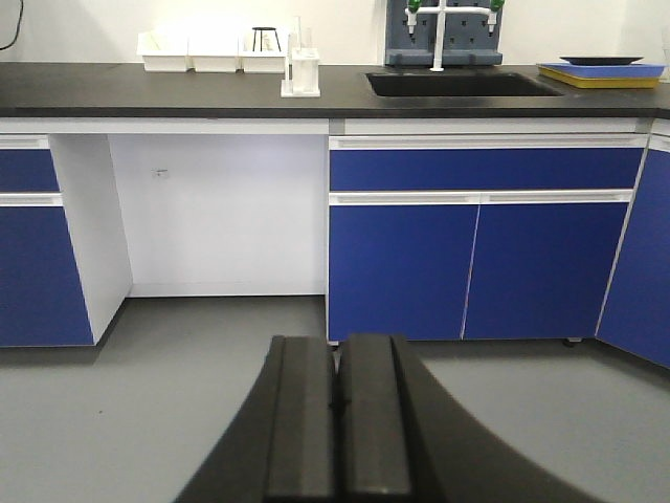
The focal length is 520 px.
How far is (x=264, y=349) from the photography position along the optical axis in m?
1.62

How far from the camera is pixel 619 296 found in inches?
55.68

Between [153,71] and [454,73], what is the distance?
0.97 m

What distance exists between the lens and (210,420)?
133.7 centimetres

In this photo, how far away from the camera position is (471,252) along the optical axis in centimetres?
138.3

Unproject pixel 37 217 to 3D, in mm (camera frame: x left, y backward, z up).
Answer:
(750, -1320, 40)

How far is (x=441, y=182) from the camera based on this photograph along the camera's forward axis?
1.30m

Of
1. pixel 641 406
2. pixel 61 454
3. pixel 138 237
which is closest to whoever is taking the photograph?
pixel 61 454

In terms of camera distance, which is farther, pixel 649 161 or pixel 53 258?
pixel 53 258

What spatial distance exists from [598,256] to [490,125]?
0.49m

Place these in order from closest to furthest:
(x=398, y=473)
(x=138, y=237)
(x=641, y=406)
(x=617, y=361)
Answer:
(x=398, y=473), (x=641, y=406), (x=617, y=361), (x=138, y=237)

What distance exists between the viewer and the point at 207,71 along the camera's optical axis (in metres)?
1.67

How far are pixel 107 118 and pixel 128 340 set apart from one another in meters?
0.76

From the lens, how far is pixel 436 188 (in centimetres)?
130.8

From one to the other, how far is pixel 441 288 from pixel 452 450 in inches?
54.50

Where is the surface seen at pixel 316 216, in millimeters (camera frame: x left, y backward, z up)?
(57, -1722, 56)

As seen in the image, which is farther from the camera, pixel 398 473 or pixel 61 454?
pixel 61 454

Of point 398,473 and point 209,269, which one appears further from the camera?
point 209,269

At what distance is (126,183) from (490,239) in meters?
1.13

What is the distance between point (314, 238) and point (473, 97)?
0.70 meters

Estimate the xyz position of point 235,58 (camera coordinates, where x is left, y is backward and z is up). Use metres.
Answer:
(0.314, -1.653, 0.557)

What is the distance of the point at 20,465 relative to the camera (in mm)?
1199

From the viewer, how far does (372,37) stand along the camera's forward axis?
184.7 centimetres
